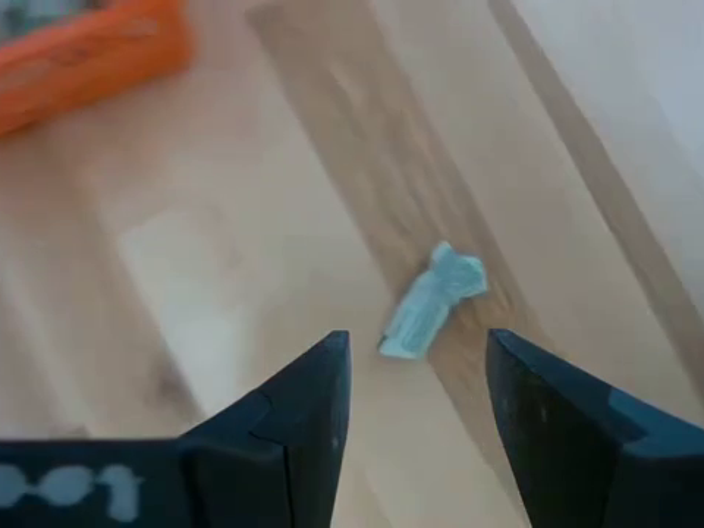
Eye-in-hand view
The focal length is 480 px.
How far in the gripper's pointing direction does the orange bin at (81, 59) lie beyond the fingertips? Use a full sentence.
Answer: Projected onto the approach axis, the distance from the fingertips to the orange bin at (81, 59) comes to 6.4 centimetres.
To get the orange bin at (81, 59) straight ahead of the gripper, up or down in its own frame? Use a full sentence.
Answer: In gripper coordinates, pointing straight at the orange bin at (81, 59) requires the gripper to move up.
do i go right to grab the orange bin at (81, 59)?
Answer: No
